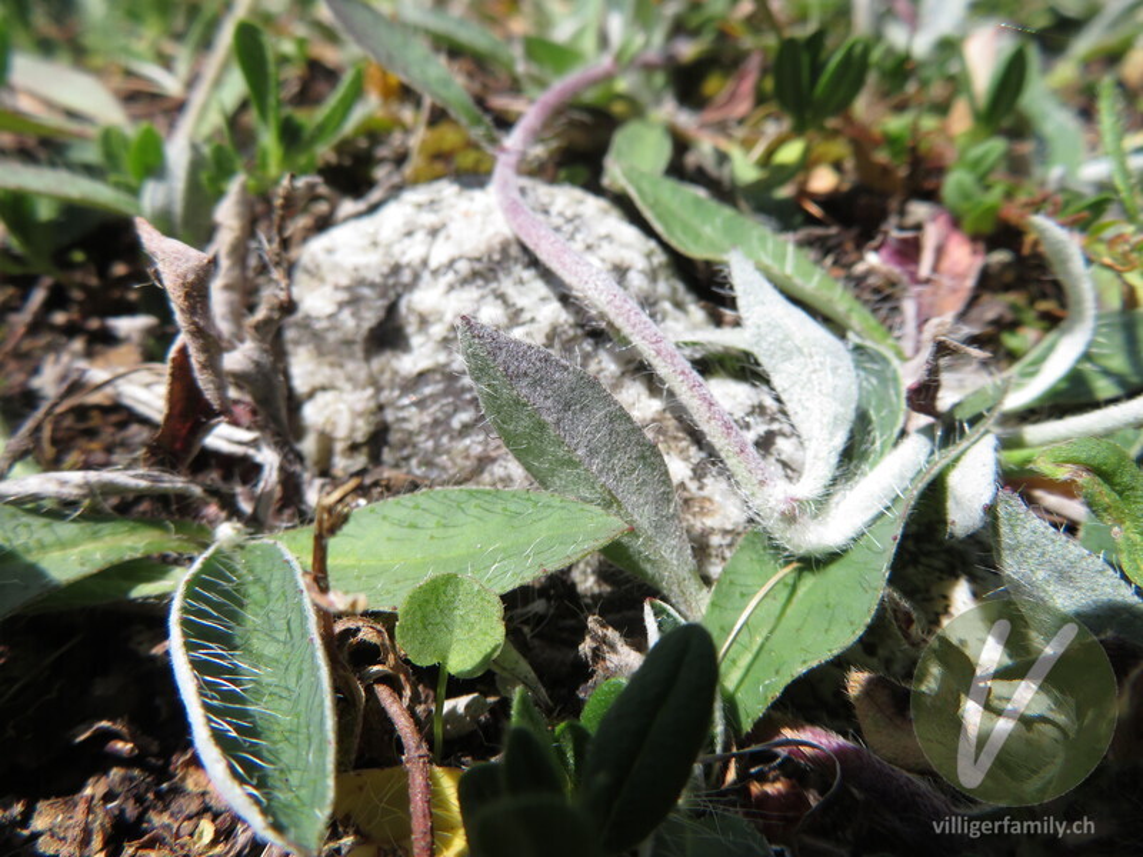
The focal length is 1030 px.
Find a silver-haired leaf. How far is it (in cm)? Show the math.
Pixel: (586, 453)
Opposite edges: (466, 319), (703, 602)
Apparent size = √((703 - 466)² + (602 - 319)²) = 369 px
True size ≈ 3.4 cm
Depth = focal length × true size / apparent size = 1030 × 3.4 / 369 = 9.5 cm
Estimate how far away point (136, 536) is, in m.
0.10
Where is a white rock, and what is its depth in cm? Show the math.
Pixel: (499, 284)
Opposite edges: (293, 293), (795, 443)
Apparent size = √((795 - 293)² + (443 - 293)²) = 524 px
True size ≈ 6.1 cm
Depth = focal length × true size / apparent size = 1030 × 6.1 / 524 = 12.0 cm
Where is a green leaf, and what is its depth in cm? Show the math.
Pixel: (457, 540)
Opposite edges: (295, 554), (623, 523)
Apparent size = √((623 - 295)² + (554 - 523)²) = 329 px
True size ≈ 3.1 cm
Depth = focal length × true size / apparent size = 1030 × 3.1 / 329 = 9.7 cm
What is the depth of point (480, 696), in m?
0.10
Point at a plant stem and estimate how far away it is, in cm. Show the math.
Pixel: (616, 297)
Opposite edges: (517, 122), (762, 516)
Apparent size = √((762 - 517)² + (516 - 122)²) = 464 px
True size ≈ 4.9 cm
Depth = focal length × true size / apparent size = 1030 × 4.9 / 464 = 10.9 cm
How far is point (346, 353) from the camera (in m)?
0.12
